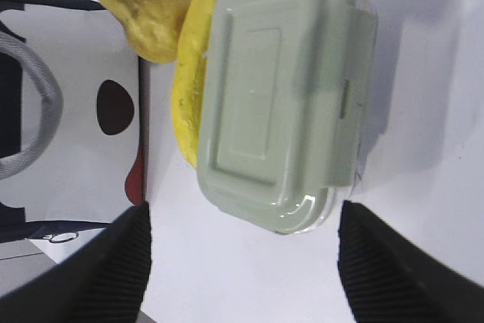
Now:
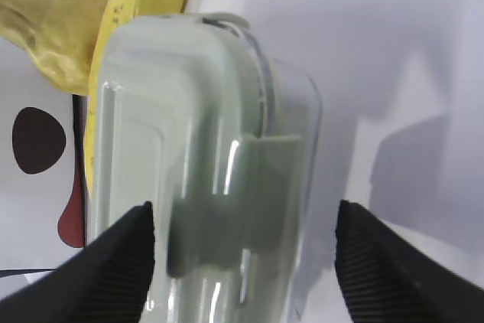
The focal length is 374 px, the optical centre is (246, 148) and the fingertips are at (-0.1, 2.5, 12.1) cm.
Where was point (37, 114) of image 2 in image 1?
[114, 87]
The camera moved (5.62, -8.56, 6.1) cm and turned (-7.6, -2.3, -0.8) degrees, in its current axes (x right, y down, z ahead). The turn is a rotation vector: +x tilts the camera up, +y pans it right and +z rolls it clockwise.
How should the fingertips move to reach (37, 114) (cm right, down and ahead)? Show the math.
Match in image 1: (114, 87)
Lens distortion: small
Without the rotation = (114, 87) rotated by (7.6, 2.3, 0.8) degrees = (128, 34)
Disparity in x = 128 - 37 = 91 px
Pixels from centre = 128 - 246 = -118 px
Depth = (focal length * move right - pixels from centre * move ahead) / disparity = (374 * 5.62 - (-118) * 6.1) / 91 = (2101.88 - (-719.8)) / 91 = 2821.68 / 91 = 31.0 cm
Right of the camera ~ -17.1 cm
Down from the camera ~ -2.8 cm
From the fingertips = (right, down, depth) - fingertips = (-17.1, -2.8, 31.0) - (-0.1, 2.5, 12.1) = (-17.0, -5.3, 18.9) cm
Between the fingers? no
